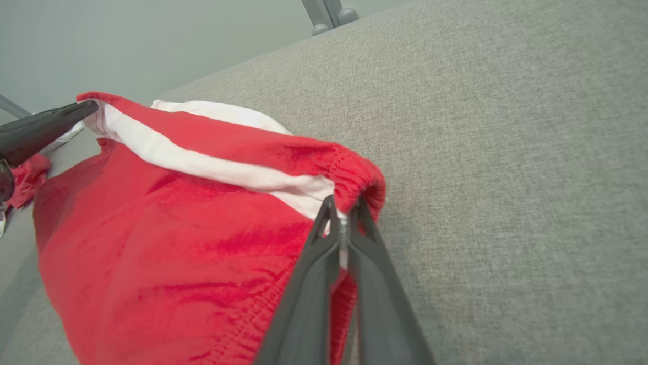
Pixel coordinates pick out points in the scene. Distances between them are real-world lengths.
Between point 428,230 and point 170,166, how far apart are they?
0.16 meters

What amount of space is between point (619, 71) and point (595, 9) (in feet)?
0.19

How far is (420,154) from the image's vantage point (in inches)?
5.32

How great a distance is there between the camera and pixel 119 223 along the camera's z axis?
0.18 m

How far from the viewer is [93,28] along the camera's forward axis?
22.42 inches

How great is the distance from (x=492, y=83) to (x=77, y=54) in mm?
863

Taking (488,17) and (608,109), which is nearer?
(608,109)

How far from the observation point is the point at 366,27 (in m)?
0.24

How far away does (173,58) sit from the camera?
24.49 inches

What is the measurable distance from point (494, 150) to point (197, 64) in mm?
682

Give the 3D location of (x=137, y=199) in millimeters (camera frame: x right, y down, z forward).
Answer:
(-131, 12, 193)

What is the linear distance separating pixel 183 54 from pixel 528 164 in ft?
2.30

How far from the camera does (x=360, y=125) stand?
16.2cm

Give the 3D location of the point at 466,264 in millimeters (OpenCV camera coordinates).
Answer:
(55, 32, 102)

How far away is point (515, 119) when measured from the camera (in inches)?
4.91

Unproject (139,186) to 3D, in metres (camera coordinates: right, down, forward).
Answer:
(-0.135, 0.003, 0.200)

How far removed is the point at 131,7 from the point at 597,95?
0.73m

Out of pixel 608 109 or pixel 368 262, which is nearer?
pixel 368 262

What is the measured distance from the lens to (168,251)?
0.15m

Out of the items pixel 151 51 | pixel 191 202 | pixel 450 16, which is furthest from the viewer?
pixel 151 51

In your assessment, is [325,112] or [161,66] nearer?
[325,112]

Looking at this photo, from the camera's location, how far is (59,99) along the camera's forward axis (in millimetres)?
745

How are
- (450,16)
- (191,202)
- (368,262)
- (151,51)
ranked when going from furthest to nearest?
(151,51), (450,16), (191,202), (368,262)
